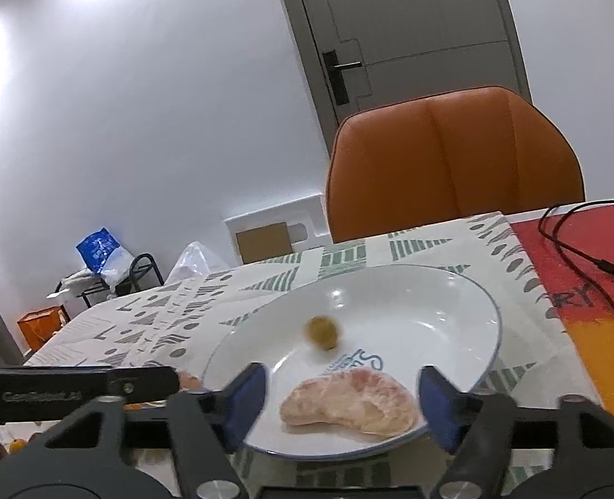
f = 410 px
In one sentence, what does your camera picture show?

It shows my gripper in front of a white dish with two food-like items on a cloth-covered table, with a brown chair and a grey door behind it.

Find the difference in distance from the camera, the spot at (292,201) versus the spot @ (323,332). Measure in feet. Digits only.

4.8

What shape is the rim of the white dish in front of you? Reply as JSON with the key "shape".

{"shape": "round"}

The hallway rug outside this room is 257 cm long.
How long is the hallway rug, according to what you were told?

257 cm

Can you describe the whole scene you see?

I'm looking across a table covered with a patterned cloth, with a white dish holding a pale, lumpy item and a small brownish-yellow round one. My dark gripper is at the bottom of the view. Behind the table are a brown chair, a light wall and a grey door.

